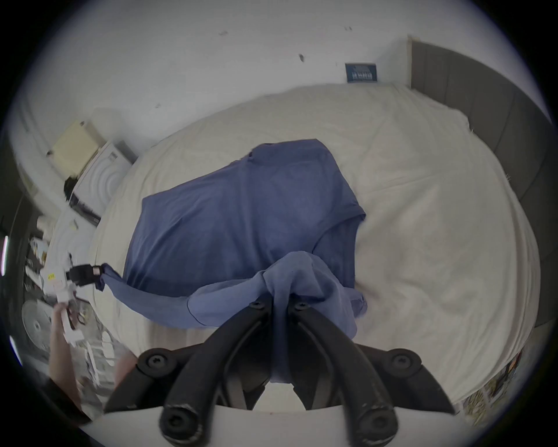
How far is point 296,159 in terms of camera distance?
32.9 centimetres

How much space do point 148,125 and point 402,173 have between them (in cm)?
151.2

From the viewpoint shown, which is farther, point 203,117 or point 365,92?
point 203,117

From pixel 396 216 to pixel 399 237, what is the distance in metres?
0.04

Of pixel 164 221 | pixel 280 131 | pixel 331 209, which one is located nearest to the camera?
pixel 331 209

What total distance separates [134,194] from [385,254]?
927 millimetres

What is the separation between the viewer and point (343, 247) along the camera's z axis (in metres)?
0.23

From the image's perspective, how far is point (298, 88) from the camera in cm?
67.4

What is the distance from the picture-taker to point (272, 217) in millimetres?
263

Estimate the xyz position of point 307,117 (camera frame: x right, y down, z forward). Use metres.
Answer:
(0.090, -0.337, 0.449)

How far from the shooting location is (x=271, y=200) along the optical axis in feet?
0.92

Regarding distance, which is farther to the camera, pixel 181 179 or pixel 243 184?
pixel 181 179

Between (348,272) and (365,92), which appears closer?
(348,272)

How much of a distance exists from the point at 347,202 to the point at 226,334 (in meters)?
0.25

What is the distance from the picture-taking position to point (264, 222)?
0.857 ft

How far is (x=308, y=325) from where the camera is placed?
6.8 cm

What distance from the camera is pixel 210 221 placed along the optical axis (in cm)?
29.8

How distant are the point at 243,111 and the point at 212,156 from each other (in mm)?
359

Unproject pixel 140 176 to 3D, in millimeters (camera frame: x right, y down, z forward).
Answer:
(-755, -256, 667)

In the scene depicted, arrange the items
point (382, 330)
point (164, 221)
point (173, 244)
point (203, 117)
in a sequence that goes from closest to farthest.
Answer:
point (382, 330)
point (173, 244)
point (164, 221)
point (203, 117)

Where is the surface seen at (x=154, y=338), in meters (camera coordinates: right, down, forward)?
(-0.289, 0.265, 0.248)

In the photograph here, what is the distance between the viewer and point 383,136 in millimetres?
316

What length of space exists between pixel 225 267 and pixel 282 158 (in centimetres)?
24.9
